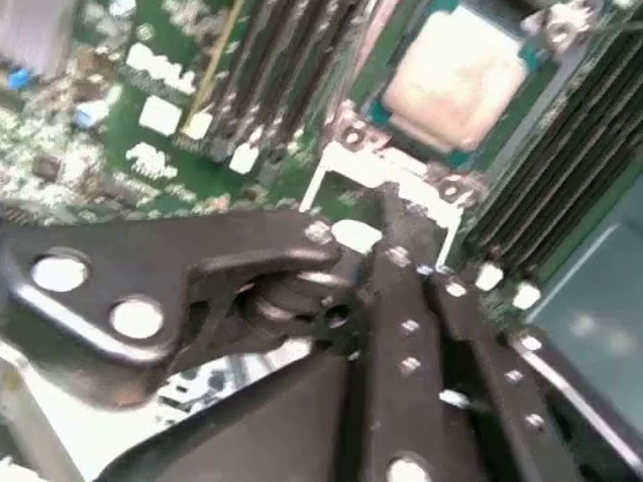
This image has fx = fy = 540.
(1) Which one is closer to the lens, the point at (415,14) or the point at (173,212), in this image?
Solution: The point at (415,14) is closer to the camera.
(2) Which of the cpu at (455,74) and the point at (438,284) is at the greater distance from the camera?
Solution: the cpu at (455,74)
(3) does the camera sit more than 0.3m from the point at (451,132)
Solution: no
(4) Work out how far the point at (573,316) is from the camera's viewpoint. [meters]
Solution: About 0.222m.
